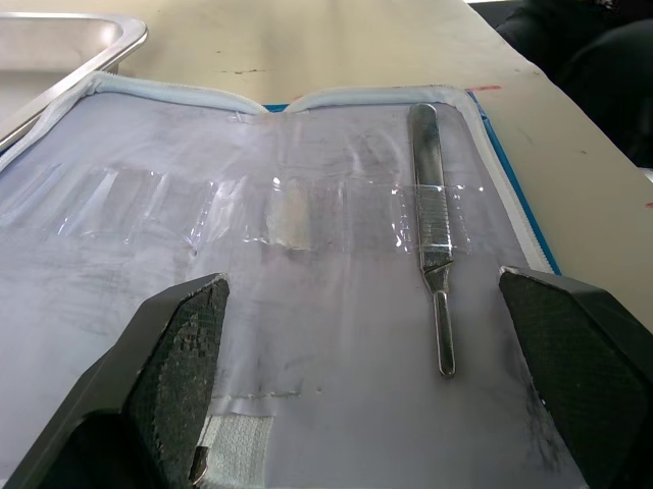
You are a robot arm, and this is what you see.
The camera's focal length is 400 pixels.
How far is point 284,382 to point 34,167, in centimeters? Leave out the unit.

14

How far is point 48,402 to point 127,113, in centimeters? Leave out the unit.

13

How far is point 43,400 to point 177,352, in centimeters? Leave out the unit.

5

quick check: point 127,113 or point 177,352 closer to cam?

point 177,352

Can you tell how far point 284,382 is from the camera, in centimeters? Leave out the unit.

9

Guess how far point 48,402 is from the lens. Use centimeters. Leave out the unit.

9

Of point 34,167 and point 43,400, which has the smaller depth?

point 43,400

